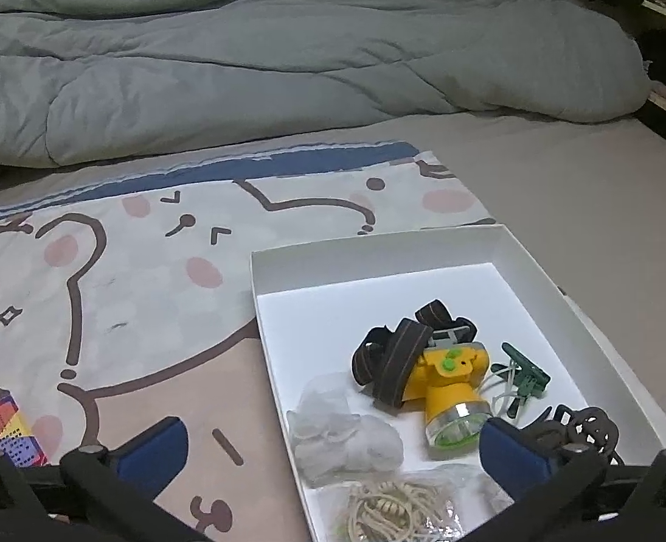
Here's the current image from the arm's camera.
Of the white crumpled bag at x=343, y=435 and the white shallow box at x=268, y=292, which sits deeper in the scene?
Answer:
white shallow box
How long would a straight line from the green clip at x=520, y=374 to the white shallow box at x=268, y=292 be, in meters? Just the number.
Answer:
0.242
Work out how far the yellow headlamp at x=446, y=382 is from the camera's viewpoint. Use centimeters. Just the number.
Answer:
31.0
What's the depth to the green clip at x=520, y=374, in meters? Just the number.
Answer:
0.358
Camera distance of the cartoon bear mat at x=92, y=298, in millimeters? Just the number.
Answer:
407
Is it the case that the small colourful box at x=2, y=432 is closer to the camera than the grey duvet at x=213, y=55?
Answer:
yes
